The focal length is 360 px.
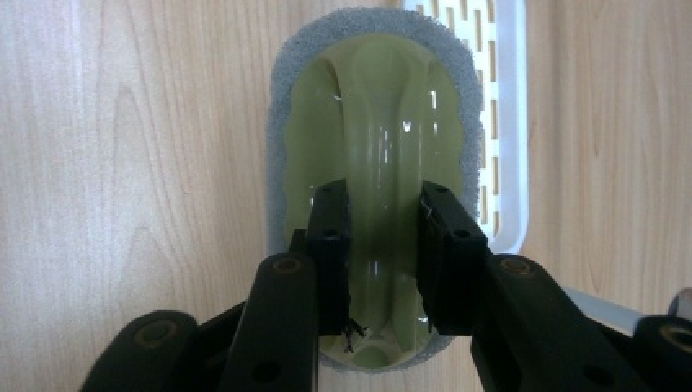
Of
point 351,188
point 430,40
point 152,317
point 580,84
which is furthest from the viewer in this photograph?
point 580,84

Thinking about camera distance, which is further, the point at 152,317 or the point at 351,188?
the point at 351,188

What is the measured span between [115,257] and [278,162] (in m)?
0.09

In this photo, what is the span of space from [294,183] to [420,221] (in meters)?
0.04

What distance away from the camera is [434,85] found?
101 millimetres

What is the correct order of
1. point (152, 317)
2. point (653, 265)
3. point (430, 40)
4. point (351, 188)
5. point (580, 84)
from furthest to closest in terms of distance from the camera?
point (653, 265) → point (580, 84) → point (430, 40) → point (351, 188) → point (152, 317)

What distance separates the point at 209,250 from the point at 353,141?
0.11m

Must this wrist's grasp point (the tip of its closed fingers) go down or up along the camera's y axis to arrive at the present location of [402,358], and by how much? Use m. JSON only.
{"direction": "down", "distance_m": 0.037}

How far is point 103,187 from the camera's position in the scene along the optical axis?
0.15m

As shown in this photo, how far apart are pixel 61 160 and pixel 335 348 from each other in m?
0.13

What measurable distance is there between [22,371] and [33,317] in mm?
22

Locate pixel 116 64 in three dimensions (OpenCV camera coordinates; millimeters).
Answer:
(-95, -55, 146)

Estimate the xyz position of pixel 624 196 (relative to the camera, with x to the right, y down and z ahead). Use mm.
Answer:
(207, 1, 262)

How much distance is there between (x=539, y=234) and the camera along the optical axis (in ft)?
0.77

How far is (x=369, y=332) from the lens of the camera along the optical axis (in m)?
0.09

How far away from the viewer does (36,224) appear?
5.59 inches

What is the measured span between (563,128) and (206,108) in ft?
0.73

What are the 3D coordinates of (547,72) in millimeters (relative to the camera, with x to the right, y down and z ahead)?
(130, -79, 227)

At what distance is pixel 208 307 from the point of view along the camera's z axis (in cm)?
16.7

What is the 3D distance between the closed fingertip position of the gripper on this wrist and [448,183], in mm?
26

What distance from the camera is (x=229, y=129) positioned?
164 mm

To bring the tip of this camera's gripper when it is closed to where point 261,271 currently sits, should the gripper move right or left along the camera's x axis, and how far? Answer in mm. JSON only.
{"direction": "left", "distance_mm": 25}

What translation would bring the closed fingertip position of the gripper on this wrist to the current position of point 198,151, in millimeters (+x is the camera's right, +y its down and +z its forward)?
(-75, -27, 48)

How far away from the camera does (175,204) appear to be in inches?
6.24

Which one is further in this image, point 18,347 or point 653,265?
point 653,265

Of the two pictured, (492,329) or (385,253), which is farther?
(385,253)

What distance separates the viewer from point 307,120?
10.0 centimetres
